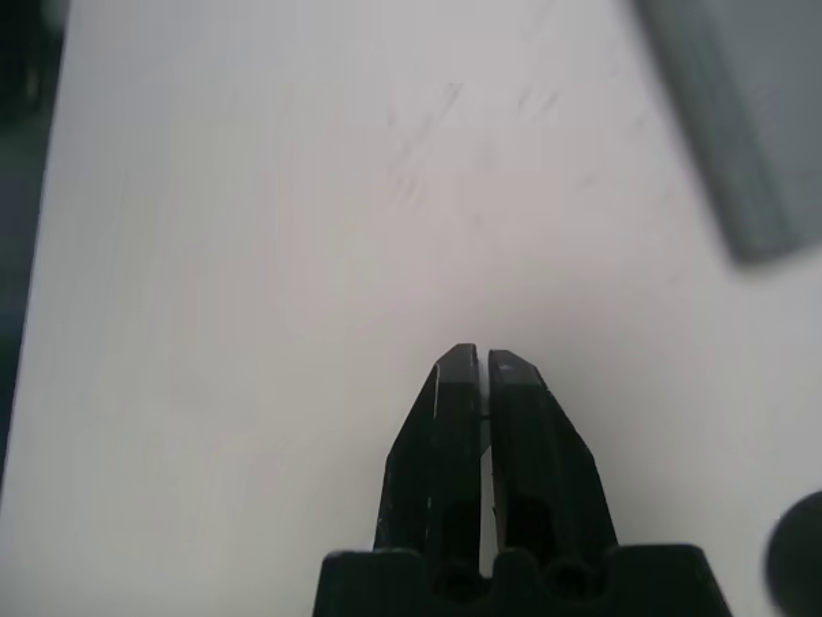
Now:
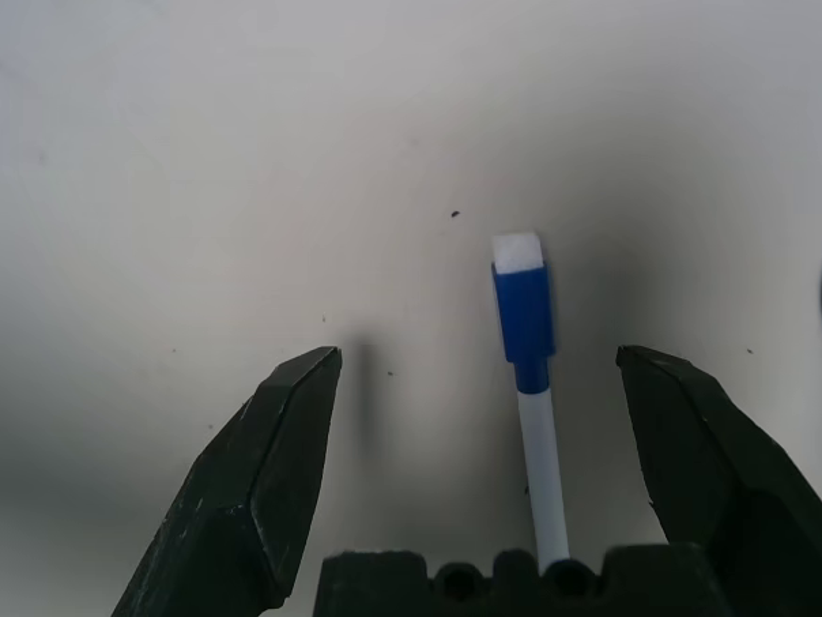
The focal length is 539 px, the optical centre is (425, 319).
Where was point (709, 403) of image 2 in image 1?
on the gripper
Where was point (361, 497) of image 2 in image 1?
out of view
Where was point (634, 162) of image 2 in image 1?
[610, 495]
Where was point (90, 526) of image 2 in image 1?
out of view
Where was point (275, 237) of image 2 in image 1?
[364, 534]
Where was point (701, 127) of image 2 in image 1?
[651, 474]
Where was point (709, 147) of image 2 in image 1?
[657, 487]
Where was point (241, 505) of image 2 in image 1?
on the gripper
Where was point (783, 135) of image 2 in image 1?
[703, 481]
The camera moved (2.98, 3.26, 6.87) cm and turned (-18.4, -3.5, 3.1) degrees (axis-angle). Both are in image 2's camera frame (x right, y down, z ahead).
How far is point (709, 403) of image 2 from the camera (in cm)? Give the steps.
In image 1: it moves with the camera, so can't triangulate
Depth ≈ 9.3 cm
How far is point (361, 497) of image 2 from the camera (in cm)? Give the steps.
In image 1: out of view, so can't triangulate
Depth ≈ 16.2 cm
